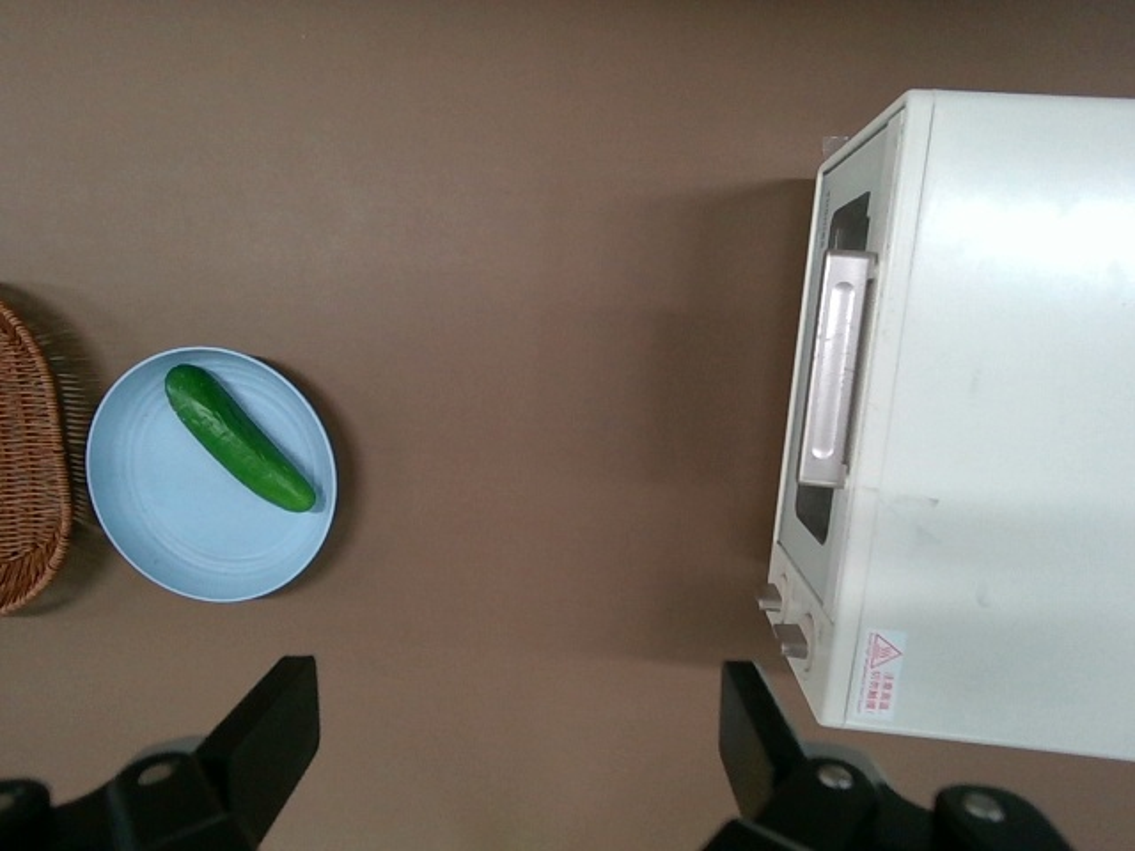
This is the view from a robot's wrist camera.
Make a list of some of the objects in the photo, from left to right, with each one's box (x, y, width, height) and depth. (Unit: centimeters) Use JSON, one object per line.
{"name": "brown wicker basket", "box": [0, 303, 73, 310], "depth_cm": 61.3}
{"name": "light blue plate", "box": [87, 347, 250, 254], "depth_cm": 61.6}
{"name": "green cucumber", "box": [165, 363, 151, 149], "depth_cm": 56.1}
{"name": "white toaster oven", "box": [759, 90, 376, 669], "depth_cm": 37.7}

